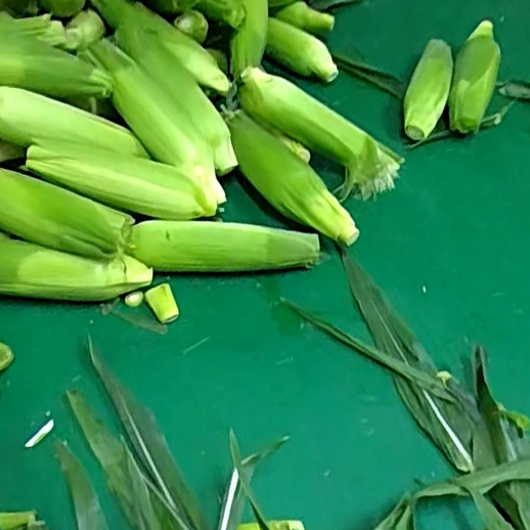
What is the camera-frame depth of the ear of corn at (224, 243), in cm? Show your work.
Edge pixels: (128, 247), (320, 250)
True size parallel to the image plane ≈ 20.6 cm
Apparent size = √((320 - 128)² + (250 - 247)²) = 192 px
Focal length ≈ 600 px
Distance from the camera = focal length · true size / apparent size = 600 · 20.6 / 192 = 64.4 cm
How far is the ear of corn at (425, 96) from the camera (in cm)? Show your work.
Edge pixels: (444, 40), (412, 140)
True size parallel to the image plane ≈ 15.3 cm
Apparent size = √((444 - 412)² + (140 - 40)²) = 105 px
Distance from the camera = focal length · true size / apparent size = 600 · 15.3 / 105 = 87.4 cm
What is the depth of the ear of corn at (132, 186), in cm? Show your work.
Edge pixels: (26, 158), (217, 206)
True size parallel to the image plane ≈ 20.6 cm
Apparent size = √((217 - 26)² + (206 - 158)²) = 197 px
Distance from the camera = focal length · true size / apparent size = 600 · 20.6 / 197 = 62.7 cm
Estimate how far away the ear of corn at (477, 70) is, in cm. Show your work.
Edge pixels: (486, 19), (462, 133)
True size parallel to the image plane ≈ 17.3 cm
Apparent size = √((486 - 462)² + (133 - 19)²) = 116 px
Distance from the camera = focal length · true size / apparent size = 600 · 17.3 / 116 = 89.5 cm
